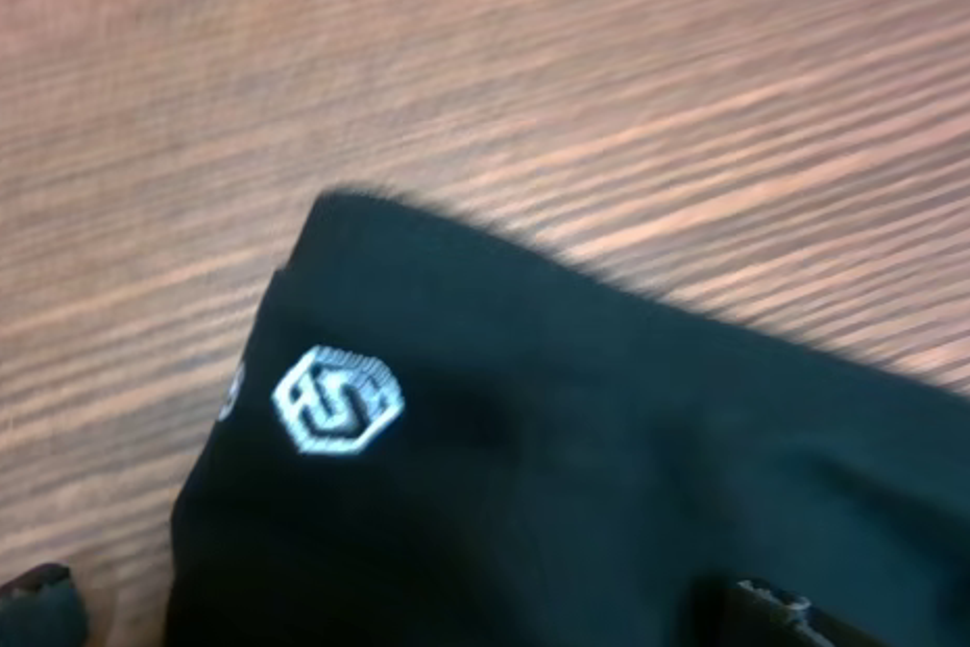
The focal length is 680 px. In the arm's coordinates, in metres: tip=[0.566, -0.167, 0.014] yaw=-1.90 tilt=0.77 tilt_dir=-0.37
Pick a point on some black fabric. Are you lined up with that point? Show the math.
Black fabric: at (437, 583)
Going straight down, the gripper lands at: (394, 601)
Gap right in the image ≈ 0.006 m
Gap up in the image ≈ 0.003 m
Image right, in the arm's axes = (cos(yaw), sin(yaw)) = (cos(-1.90), sin(-1.90)) = (-0.323, -0.946)
Image up, in the arm's axes = (-sin(yaw), cos(yaw)) = (0.946, -0.323)
Move = gap right × image right + gap up × image up = 0.006 × (-0.323, -0.946) + 0.003 × (0.946, -0.323) = (0.001, -0.007) m
Target = tip + move = (0.566, -0.167) + (0.001, -0.007) = (0.567, -0.174) m
Length of the move = √(0.001² + (-0.007)²) = 0.007 m
Lined up (within 0.02 m)? 0.007 < 0.02, so yes
